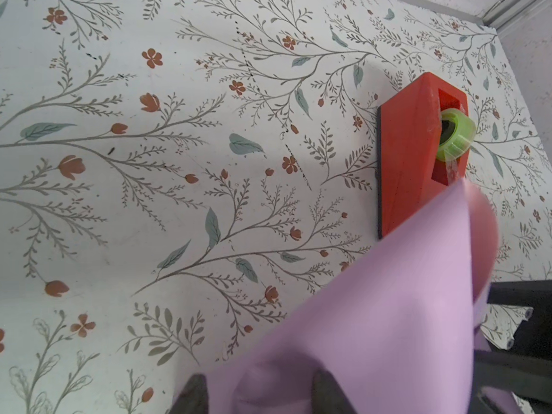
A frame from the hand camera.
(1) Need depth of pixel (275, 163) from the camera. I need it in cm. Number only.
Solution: 27.5
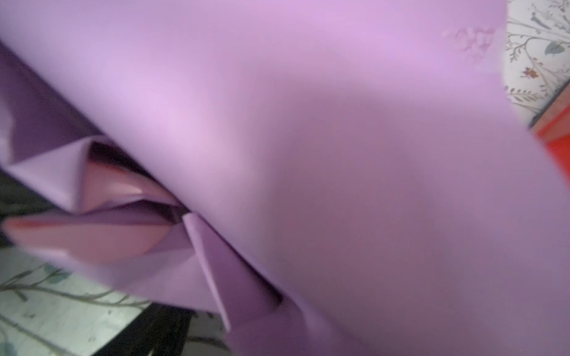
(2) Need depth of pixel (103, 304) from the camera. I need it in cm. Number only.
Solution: 9.6
